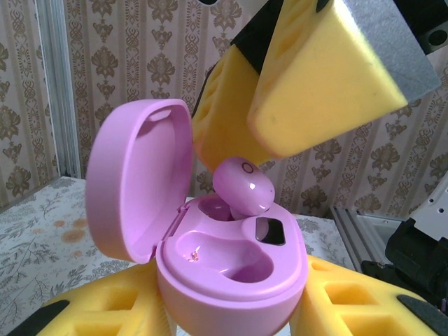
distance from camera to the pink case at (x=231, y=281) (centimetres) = 5.9
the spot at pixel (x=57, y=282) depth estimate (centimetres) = 40.6
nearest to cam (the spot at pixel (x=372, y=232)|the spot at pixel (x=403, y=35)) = spot at pixel (x=403, y=35)
